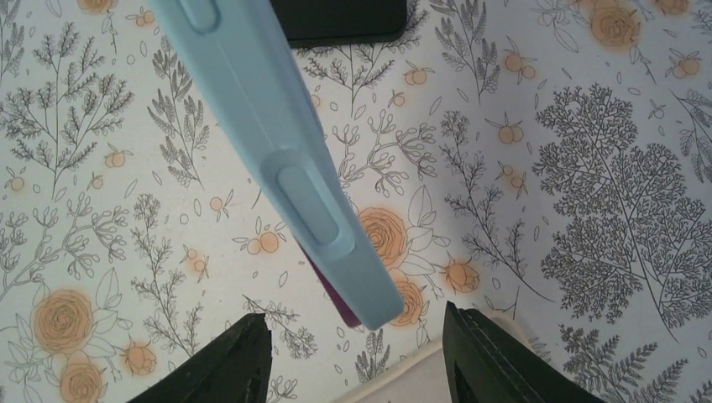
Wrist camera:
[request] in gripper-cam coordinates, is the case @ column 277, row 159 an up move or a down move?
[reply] Up.
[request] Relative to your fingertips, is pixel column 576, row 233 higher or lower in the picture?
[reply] Higher.
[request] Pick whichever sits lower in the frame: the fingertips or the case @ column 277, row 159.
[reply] The fingertips.
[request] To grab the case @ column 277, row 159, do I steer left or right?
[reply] Left.
